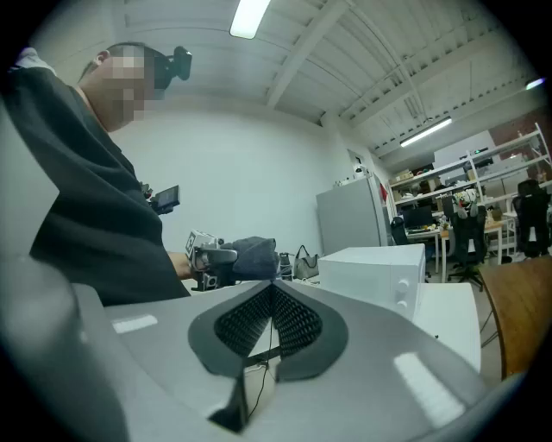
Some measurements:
Of the microwave at [375, 272] and the cloth at [248, 258], the more distant from the viewpoint is the microwave.
From the viewpoint of this photo, pixel [384, 154] is 272 cm away.
The distance from the camera to pixel [390, 244] is 80 cm.
Measured from the camera, pixel [292, 147] is 141 cm away.
Seen from the camera, pixel [314, 201] lies at a depth of 138 cm.
Of the pair pixel [302, 196] and pixel [238, 219], the one farther out is pixel [302, 196].
Pixel [377, 293] sits 37 cm from the camera.
